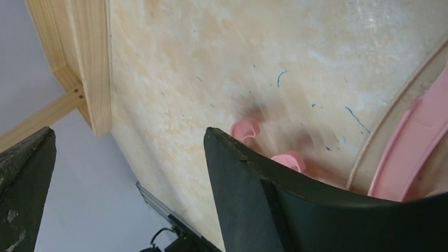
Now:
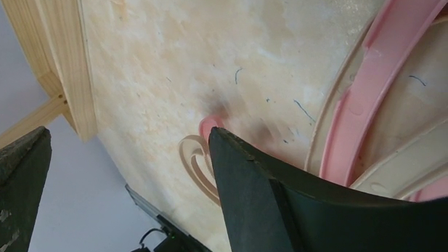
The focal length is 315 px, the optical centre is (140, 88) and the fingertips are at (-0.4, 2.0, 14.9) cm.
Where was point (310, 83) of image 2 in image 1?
[368, 89]
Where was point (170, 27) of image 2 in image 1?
[209, 25]
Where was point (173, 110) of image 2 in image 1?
[200, 110]
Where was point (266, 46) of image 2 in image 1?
[320, 48]
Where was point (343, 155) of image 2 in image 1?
[402, 168]
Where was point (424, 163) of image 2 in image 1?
out of view
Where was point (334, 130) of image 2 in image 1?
[396, 141]
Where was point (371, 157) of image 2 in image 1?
[432, 172]
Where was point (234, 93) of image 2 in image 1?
[274, 96]
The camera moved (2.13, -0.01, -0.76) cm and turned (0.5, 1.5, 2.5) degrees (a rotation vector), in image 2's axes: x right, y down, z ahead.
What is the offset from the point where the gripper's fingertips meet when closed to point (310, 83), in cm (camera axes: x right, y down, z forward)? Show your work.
Same point in image 1: (368, 89)
Lens distortion: small
Without the rotation = (368, 89) rotated by (-0.5, -1.5, -2.5) degrees = (356, 82)
Shift in x = 356 - 310 = 46 px
Pixels from centre = 356 - 140 = 216 px
Depth = (focal length · move right - pixels from centre · move ahead) / shift = (315 · 2.13 - 216 · (-0.76)) / 46 = (670.95 - (-164.16)) / 46 = 835.11 / 46 = 18.2 cm
Right of the camera = (x - centre x) · depth / focal length = (310 - 140) · 18.2 / 315 = 9.8 cm
Down from the camera = (y - centre y) · depth / focal length = (83 - 88) · 18.2 / 315 = -0.3 cm
From the fingertips = (right, down, depth) - fingertips = (9.8, -0.3, 18.2) - (-0.4, 2.0, 14.9) = (10.2, -2.3, 3.3) cm
Is that point where the fingertips would close? no
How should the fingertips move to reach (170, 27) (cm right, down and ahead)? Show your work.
Same point in image 1: (209, 25)
Lens distortion: small
Without the rotation = (209, 25) rotated by (-0.5, -1.5, -2.5) degrees = (198, 25)
Shift in x = 198 - 170 = 28 px
Pixels from centre = 198 - 140 = 58 px
Depth = (focal length · move right - pixels from centre · move ahead) / shift = (315 · 2.13 - 58 · (-0.76)) / 28 = (670.95 - (-44.08)) / 28 = 715.03 / 28 = 25.5 cm
Right of the camera = (x - centre x) · depth / focal length = (170 - 140) · 25.5 / 315 = 2.4 cm
Down from the camera = (y - centre y) · depth / focal length = (27 - 88) · 25.5 / 315 = -4.9 cm
From the fingertips = (right, down, depth) - fingertips = (2.4, -4.9, 25.5) - (-0.4, 2.0, 14.9) = (2.8, -6.9, 10.6) cm
Is that point where the fingertips would close? no
